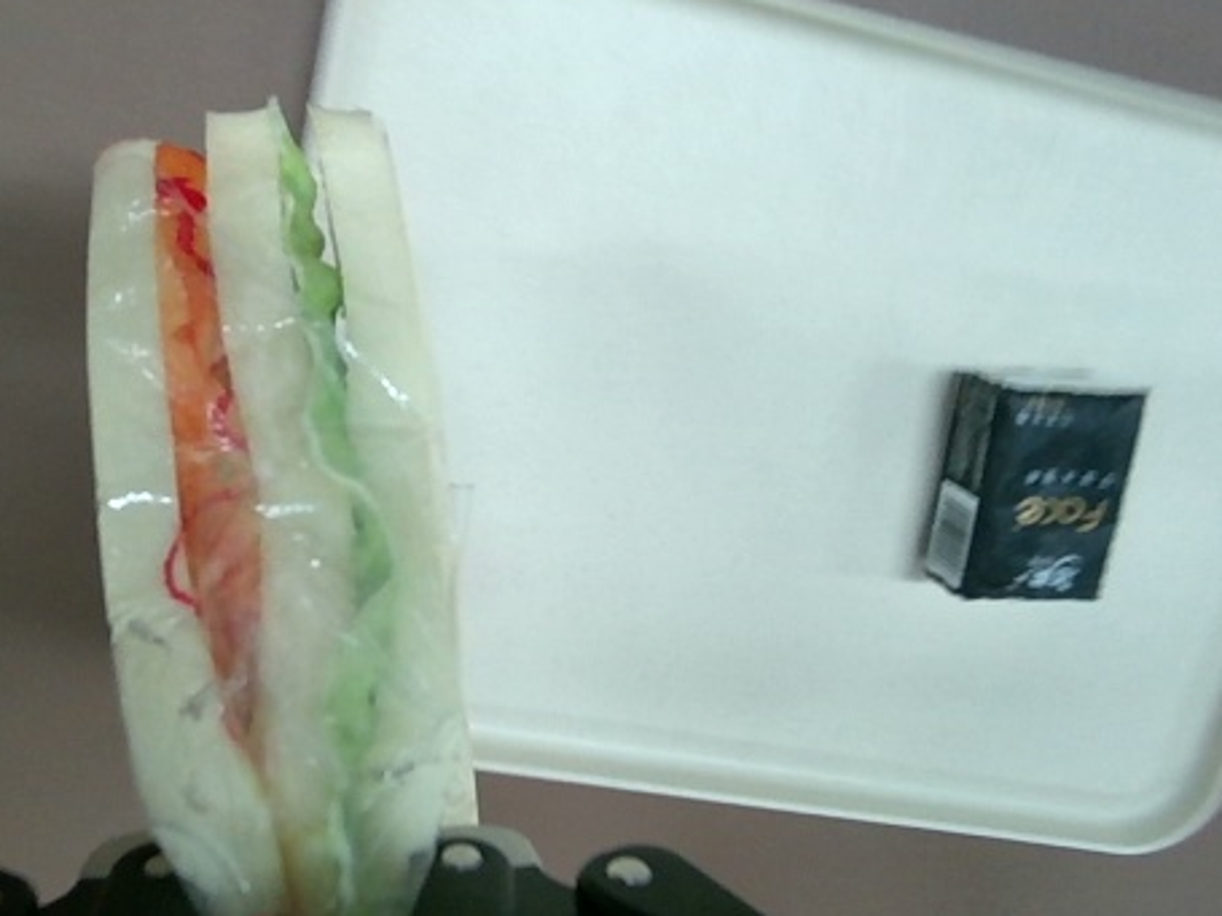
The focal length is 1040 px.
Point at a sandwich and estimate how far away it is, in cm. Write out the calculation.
Pixel: (267, 552)
Edge pixels: (103, 581), (447, 539)
Size in the image = √((447 - 103)² + (581 - 539)²) = 347 px
Actual size ≈ 4.2 cm
Depth = focal length × actual size / size in the image = 1040 × 4.2 / 347 = 12.6 cm
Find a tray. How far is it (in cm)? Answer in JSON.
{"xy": [723, 390], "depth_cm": 33.6}
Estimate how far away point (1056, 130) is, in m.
0.328
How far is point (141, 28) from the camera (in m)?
0.298
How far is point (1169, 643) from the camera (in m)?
0.375
